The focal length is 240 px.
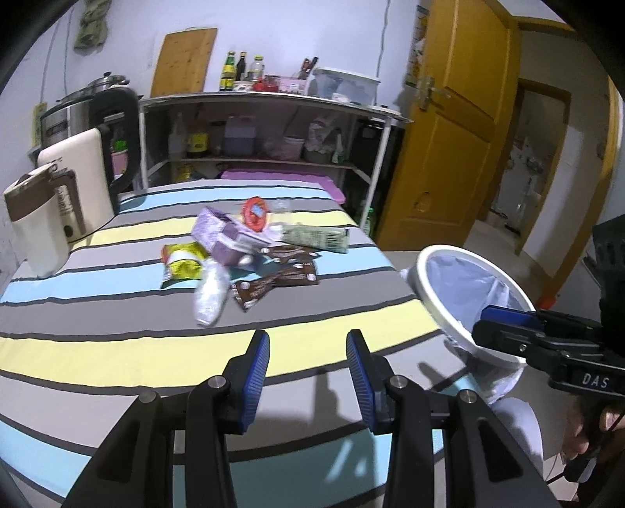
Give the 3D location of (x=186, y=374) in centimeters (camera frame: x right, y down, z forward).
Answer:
(-9.1, 7.4, 14.9)

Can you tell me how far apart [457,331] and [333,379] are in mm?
149

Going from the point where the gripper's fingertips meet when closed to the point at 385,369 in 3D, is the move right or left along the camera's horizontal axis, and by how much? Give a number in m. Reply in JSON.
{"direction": "right", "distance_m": 0.030}

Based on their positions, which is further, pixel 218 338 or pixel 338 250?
pixel 338 250

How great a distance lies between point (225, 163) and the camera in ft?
3.68

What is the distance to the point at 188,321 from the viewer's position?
0.607 feet

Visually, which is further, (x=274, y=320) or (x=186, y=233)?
(x=186, y=233)

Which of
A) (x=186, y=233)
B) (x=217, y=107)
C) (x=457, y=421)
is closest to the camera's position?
(x=457, y=421)

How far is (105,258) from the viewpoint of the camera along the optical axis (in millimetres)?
220

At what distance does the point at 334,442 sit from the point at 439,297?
0.35 m

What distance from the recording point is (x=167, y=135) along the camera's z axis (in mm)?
912

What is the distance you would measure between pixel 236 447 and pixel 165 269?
17.5 cm

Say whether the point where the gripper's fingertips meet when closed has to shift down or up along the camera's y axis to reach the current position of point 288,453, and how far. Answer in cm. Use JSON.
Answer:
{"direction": "down", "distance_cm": 7.8}

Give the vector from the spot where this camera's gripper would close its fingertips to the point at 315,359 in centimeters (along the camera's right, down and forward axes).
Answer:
(0.4, 3.3, 4.9)

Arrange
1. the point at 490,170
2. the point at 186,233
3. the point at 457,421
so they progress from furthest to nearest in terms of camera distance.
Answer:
the point at 490,170, the point at 186,233, the point at 457,421

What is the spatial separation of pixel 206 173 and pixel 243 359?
4.311 feet

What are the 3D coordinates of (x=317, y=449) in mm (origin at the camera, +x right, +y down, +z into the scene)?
(5, 113, 123)

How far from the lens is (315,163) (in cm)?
114.1

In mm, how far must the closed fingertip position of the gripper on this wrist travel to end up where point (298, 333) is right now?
70

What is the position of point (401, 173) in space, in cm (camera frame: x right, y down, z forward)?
(43.3, -47.1, 101.3)

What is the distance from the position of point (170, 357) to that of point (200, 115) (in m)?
1.19

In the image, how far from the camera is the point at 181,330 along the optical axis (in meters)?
0.18

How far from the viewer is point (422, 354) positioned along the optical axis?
0.20m

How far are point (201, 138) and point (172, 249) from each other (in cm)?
105.3

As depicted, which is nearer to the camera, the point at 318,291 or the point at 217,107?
the point at 318,291

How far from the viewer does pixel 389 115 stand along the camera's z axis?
769 mm

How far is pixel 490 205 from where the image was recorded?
2260mm
